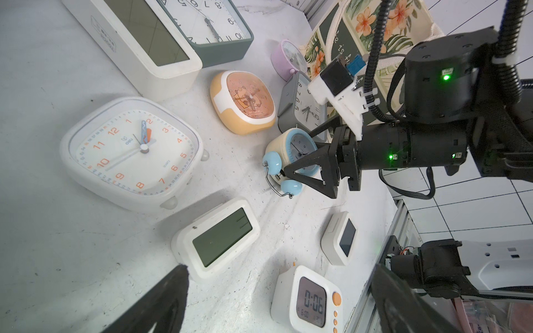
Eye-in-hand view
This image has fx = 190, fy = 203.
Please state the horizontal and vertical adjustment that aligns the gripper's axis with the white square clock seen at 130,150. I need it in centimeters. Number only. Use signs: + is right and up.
(-13.2, 2.4)

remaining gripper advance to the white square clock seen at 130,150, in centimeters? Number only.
9.6

